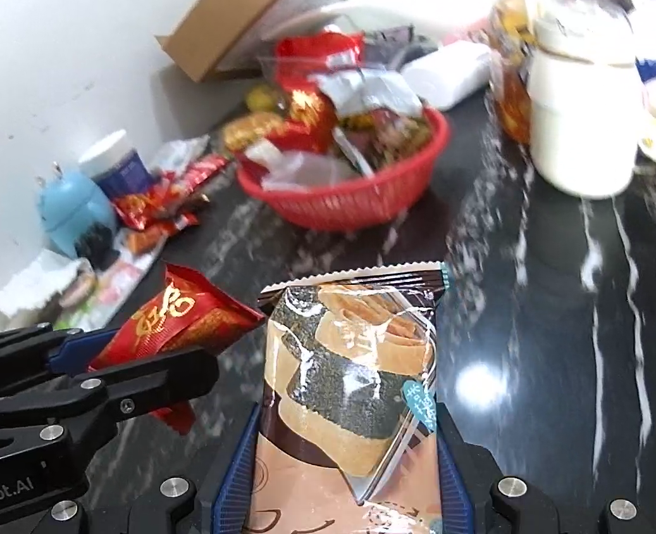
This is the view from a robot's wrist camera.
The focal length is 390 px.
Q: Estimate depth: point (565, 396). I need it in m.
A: 0.17 meters
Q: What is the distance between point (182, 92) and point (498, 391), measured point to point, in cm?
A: 65 centimeters
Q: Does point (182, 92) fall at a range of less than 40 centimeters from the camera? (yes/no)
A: no
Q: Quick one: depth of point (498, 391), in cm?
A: 18 centimeters
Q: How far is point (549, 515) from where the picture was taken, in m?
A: 0.06 meters
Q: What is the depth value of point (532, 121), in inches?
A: 11 inches
